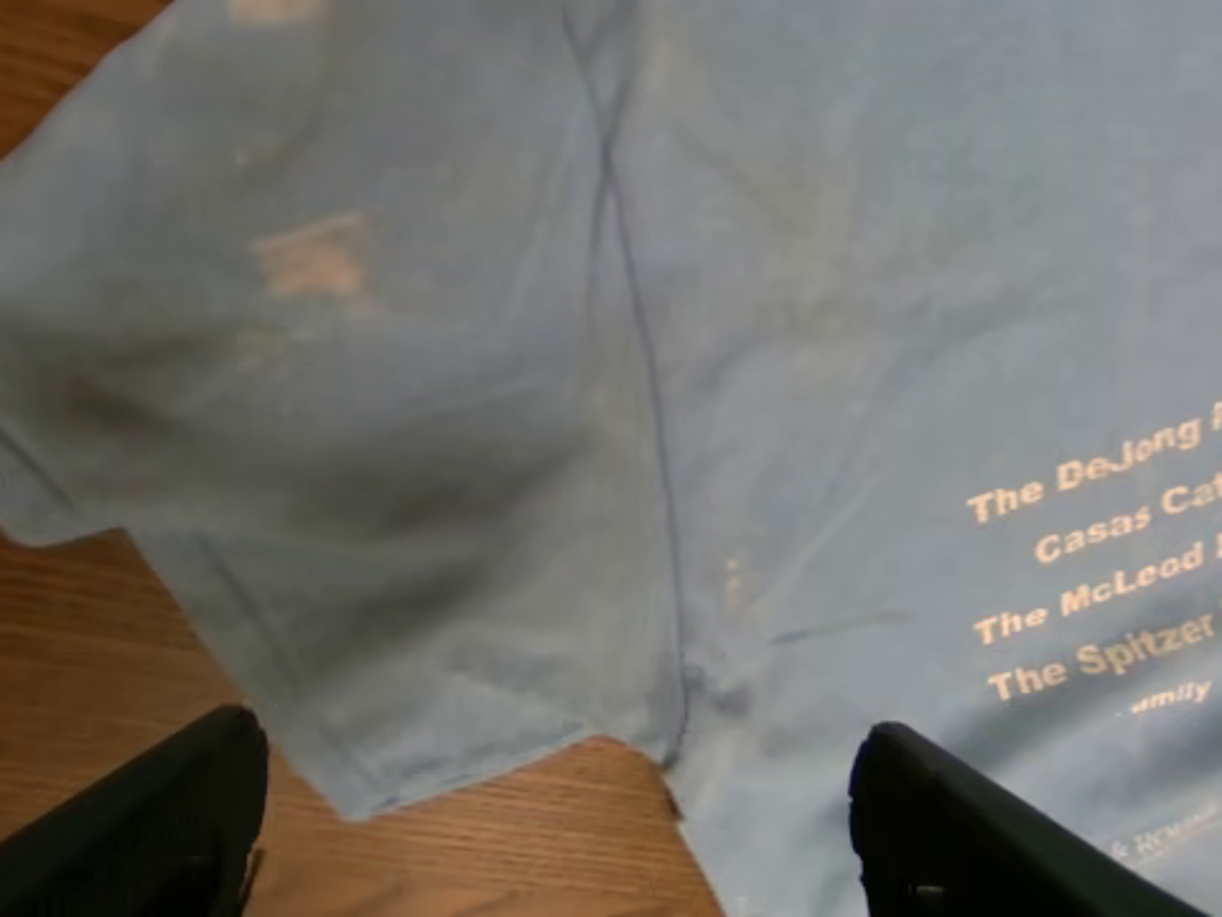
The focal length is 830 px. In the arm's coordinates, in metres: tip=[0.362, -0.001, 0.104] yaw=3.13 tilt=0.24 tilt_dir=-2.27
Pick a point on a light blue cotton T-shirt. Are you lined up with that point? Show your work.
Light blue cotton T-shirt: at (691, 378)
Where the gripper would land: (490, 476)
Error right in the image: about 0.050 m
Error up in the image: about 0.023 m
Image right, in the arm's axes = (cos(yaw), sin(yaw)) = (cos(3.13), sin(3.13)) = (-1.000, 0.012)
Image up, in the arm's axes = (-sin(yaw), cos(yaw)) = (-0.012, -1.000)
Move = error right * image right + error up * image up = 0.050 * (-1.000, 0.012) + 0.023 * (-0.012, -1.000) = (-0.050, -0.022) m
New position = tip + move = (0.362, -0.001) + (-0.050, -0.022) = (0.312, -0.023) m
Length of the move = sqrt((-0.050)^2 + (-0.022)^2) = 0.055 m
Lined up (within 0.02 m)? 0.055 >= 0.02, so no
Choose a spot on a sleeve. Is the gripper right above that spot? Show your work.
Sleeve: at (248, 340)
Where the gripper would land: (490, 476)
Error right in the image: about -0.053 m
Error up in the image: about 0.033 m
Image right, in the arm's axes = (cos(yaw), sin(yaw)) = (cos(3.13), sin(3.13)) = (-1.000, 0.012)
Image up, in the arm's axes = (-sin(yaw), cos(yaw)) = (-0.012, -1.000)
Move = error right * image right + error up * image up = -0.053 * (-1.000, 0.012) + 0.033 * (-0.012, -1.000) = (0.053, -0.034) m
New position = tip + move = (0.362, -0.001) + (0.053, -0.034) = (0.415, -0.035) m
Length of the move = sqrt(0.053^2 + (-0.034)^2) = 0.063 m
Lined up (within 0.02 m)? 0.063 >= 0.02, so no
